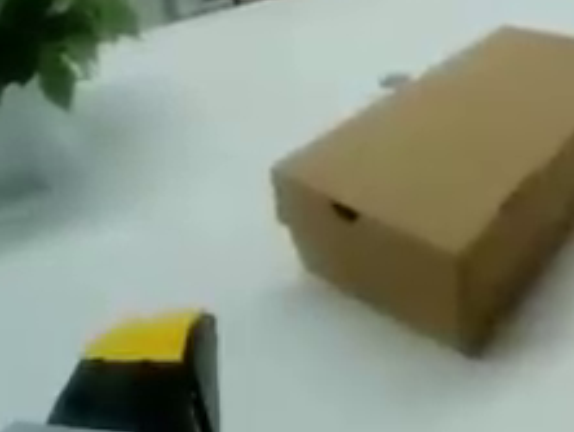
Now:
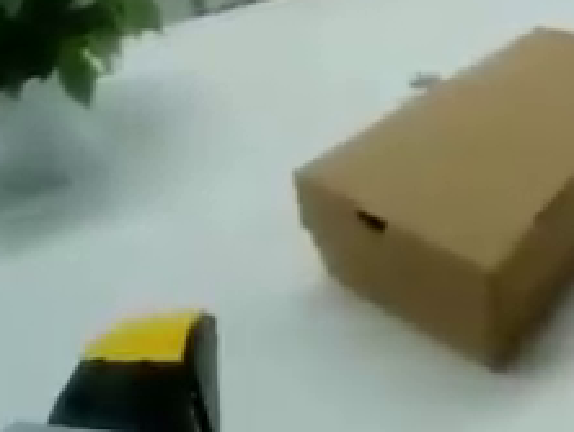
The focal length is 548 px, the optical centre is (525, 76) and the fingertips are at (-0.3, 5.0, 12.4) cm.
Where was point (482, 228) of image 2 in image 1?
[451, 217]
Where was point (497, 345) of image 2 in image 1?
[471, 330]
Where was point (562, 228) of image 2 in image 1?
[526, 218]
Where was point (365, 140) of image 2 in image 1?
[338, 137]
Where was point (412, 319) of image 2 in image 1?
[387, 309]
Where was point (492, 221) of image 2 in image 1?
[460, 210]
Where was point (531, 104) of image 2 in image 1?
[496, 100]
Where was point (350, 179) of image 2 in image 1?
[324, 174]
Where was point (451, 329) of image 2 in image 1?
[424, 317]
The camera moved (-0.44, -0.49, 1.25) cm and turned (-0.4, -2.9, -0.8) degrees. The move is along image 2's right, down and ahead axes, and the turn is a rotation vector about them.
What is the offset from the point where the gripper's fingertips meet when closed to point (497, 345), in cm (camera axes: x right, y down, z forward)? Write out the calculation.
In image 1: (471, 330)
Lens distortion: too large to triangulate
Depth: about 27.5 cm
Right of the camera: about -1.5 cm
Down from the camera: about 14.8 cm
Offset = (right, down, depth) - fingertips = (-1.5, 14.8, 27.5) - (-0.3, 5.0, 12.4) = (-1.2, 9.8, 15.1) cm
If I closed now, would that point be between the fingertips? no
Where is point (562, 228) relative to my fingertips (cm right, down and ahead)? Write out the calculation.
In image 1: (526, 218)
Lens distortion: small
Without the rotation = (526, 218) rotated by (0.4, 2.9, 0.8) degrees = (552, 214)
Parallax in y = 214 - 228 = -14 px
Pixels from centre = 214 - 76 = 138 px
Depth = (focal length * move down - pixels from centre * move ahead) / parallax = (548 * (-0.49) - 138 * 1.25) / (-14) = (-268.52 - 172.5) / (-14) = -441.02 / (-14) = 31.5 cm
Right of the camera: about 2.2 cm
Down from the camera: about 9.0 cm
Offset = (right, down, depth) - fingertips = (2.2, 9.0, 31.5) - (-0.3, 5.0, 12.4) = (2.5, 4.0, 19.1) cm
If I closed now, would that point be between the fingertips? no
